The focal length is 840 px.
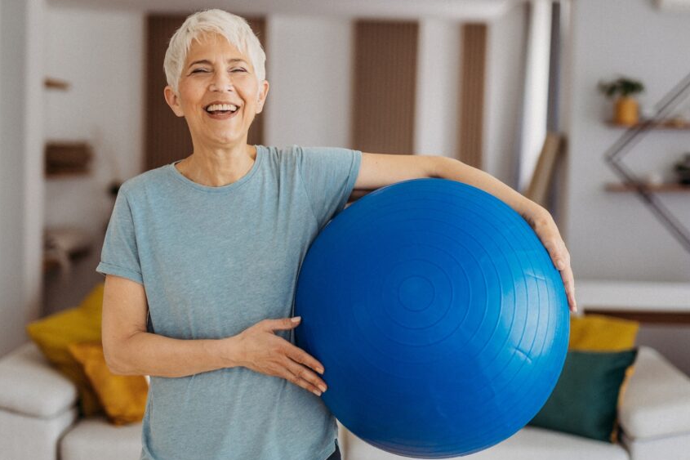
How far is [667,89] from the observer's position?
15.6ft

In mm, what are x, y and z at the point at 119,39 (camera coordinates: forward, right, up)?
(6334, -1698, 1433)

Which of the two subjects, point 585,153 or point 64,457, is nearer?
point 64,457

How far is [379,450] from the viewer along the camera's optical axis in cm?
292

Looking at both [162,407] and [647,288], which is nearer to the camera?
[162,407]

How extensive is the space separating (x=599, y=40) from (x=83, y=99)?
3752 millimetres

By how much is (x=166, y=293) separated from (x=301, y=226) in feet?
0.83

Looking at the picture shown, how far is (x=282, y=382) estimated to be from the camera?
142 cm

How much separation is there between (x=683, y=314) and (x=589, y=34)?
164 centimetres

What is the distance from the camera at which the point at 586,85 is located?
475 cm

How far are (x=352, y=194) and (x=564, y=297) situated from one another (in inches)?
17.4

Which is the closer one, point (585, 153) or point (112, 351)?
point (112, 351)

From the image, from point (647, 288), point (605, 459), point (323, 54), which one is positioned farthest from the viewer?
point (323, 54)

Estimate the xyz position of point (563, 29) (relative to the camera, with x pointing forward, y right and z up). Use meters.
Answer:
(5.44, 1.42, 1.30)

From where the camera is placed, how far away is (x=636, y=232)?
4859mm

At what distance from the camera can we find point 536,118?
5972mm

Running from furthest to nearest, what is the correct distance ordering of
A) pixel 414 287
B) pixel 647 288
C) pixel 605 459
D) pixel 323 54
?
pixel 323 54 > pixel 647 288 > pixel 605 459 > pixel 414 287

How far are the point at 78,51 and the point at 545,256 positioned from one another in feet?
18.4

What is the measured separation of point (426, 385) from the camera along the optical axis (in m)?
1.28

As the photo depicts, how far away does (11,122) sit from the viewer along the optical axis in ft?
15.8

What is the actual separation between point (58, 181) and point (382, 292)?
17.7 ft

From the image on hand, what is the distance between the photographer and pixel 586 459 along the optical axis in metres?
2.90

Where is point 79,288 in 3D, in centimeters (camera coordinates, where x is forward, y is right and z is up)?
(622, -197, -43)
